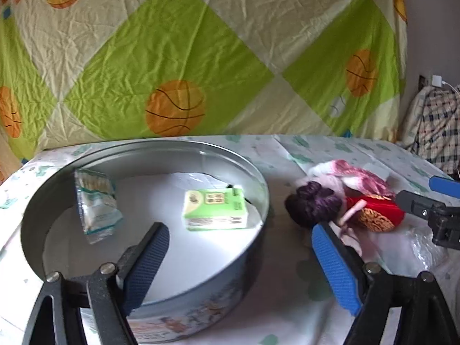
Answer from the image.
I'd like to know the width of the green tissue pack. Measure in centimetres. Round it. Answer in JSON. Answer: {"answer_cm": 7}
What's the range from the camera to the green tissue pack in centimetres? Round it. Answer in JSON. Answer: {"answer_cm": 22}
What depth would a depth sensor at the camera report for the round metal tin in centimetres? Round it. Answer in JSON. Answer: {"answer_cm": 12}
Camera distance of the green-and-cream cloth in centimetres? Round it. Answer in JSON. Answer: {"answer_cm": 40}
